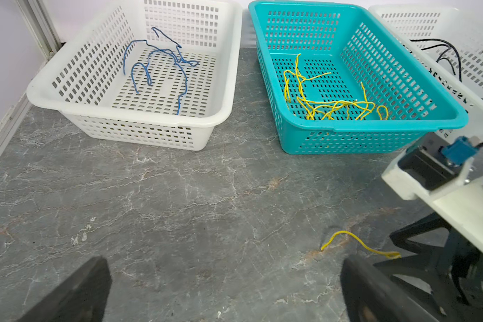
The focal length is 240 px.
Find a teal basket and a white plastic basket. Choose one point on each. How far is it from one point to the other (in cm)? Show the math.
Teal basket: at (343, 44), depth ≈ 55.4 cm
White plastic basket: at (81, 85), depth ≈ 38.1 cm
Gap across the image ≈ 52.6 cm
Depth gap = 55.4 - 38.1 = 17.3 cm
Total distance = √(gap across the image² + depth gap²) = √(52.6² + 17.3²) = 55.4 cm
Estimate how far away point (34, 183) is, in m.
0.336
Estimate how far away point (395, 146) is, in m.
0.378
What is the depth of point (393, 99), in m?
0.419
